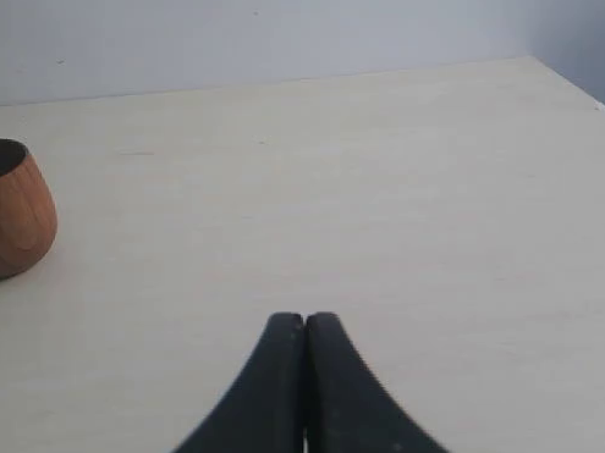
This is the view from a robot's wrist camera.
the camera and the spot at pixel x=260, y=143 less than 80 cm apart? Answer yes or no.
yes

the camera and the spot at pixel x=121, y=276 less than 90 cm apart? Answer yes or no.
yes

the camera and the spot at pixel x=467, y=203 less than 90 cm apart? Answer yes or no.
yes

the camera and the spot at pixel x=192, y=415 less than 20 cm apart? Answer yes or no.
no

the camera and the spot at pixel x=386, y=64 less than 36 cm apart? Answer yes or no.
no

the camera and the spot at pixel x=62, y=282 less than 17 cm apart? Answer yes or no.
no

